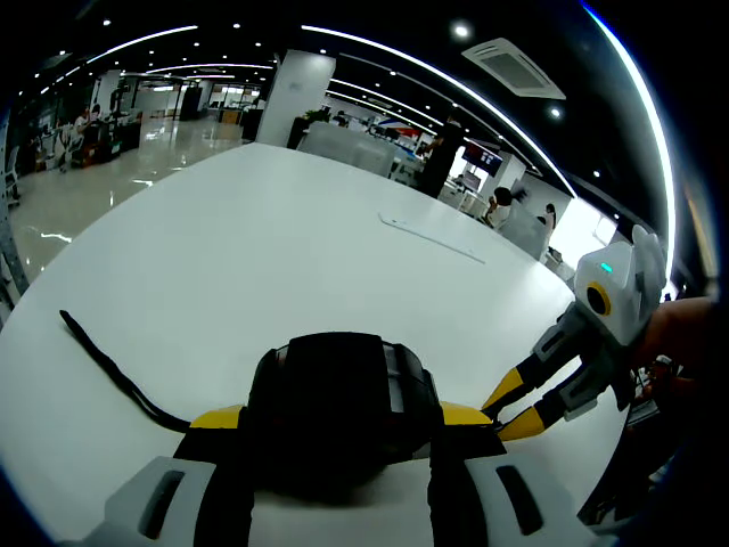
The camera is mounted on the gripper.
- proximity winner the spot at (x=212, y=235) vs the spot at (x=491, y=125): the spot at (x=212, y=235)
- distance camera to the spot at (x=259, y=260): 241 millimetres
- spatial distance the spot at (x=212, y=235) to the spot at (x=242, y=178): 234 millimetres
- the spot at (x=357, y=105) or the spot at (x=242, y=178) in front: the spot at (x=242, y=178)
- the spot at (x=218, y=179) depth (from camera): 374 millimetres
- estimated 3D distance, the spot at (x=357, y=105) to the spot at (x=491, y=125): 3558 millimetres
